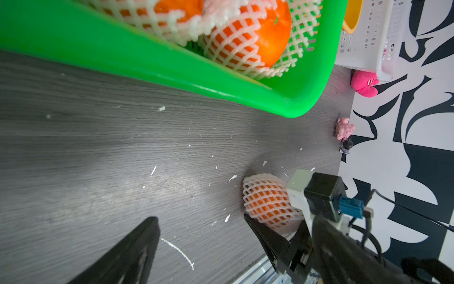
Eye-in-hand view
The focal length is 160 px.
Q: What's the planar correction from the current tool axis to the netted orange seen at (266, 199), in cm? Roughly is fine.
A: 5 centimeters right, 9 centimeters down.
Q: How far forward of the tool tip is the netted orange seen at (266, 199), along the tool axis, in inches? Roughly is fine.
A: 4 inches.
